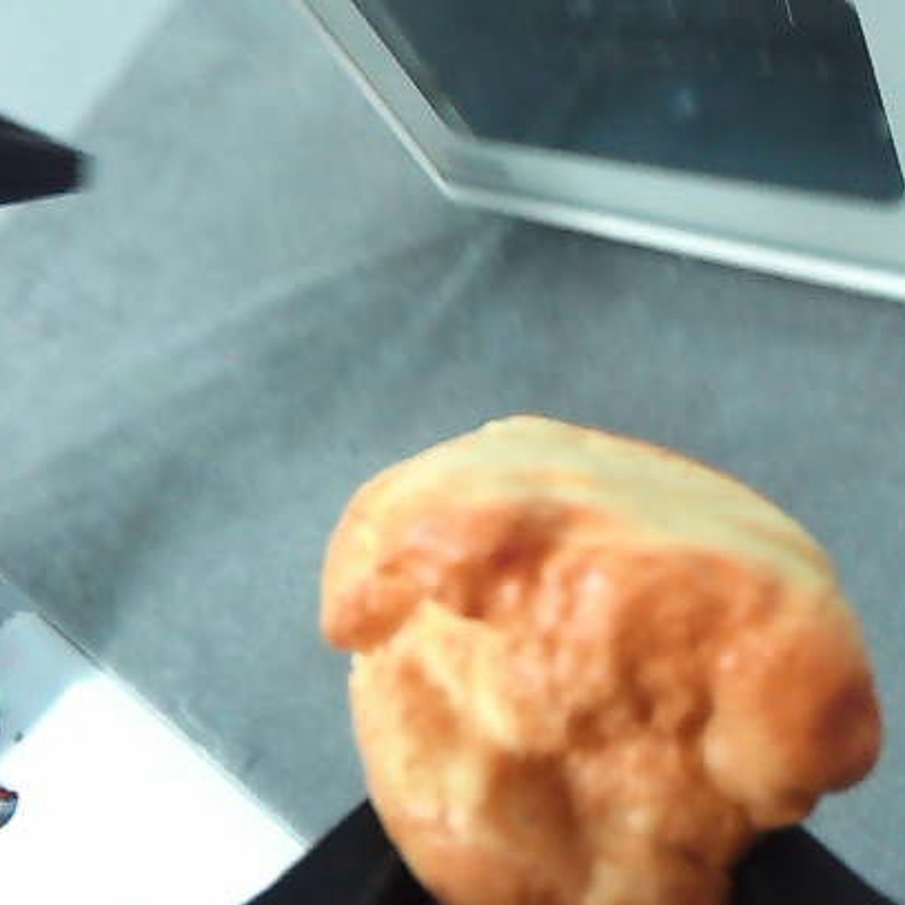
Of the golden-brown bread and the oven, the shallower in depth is the golden-brown bread.
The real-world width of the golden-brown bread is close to 47 mm.
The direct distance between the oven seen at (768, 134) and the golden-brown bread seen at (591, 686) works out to 302 mm.
